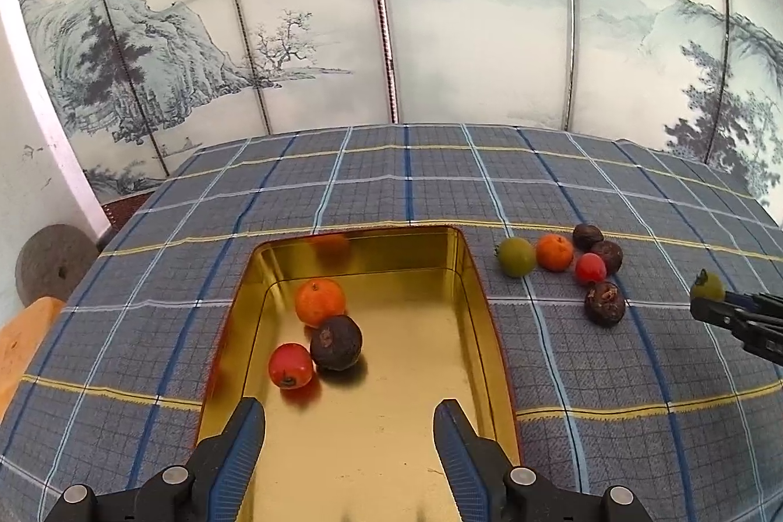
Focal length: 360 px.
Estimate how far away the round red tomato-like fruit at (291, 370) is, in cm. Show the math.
Actual size ≈ 3.1 cm
Endpoints: (291, 343), (291, 389)
Apparent size = 389 - 343 = 46 px
Depth = focal length * actual size / apparent size = 360 * 3.1 / 46 = 24.3 cm
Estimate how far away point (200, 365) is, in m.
0.281
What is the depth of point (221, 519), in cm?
7.1
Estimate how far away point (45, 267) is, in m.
1.113
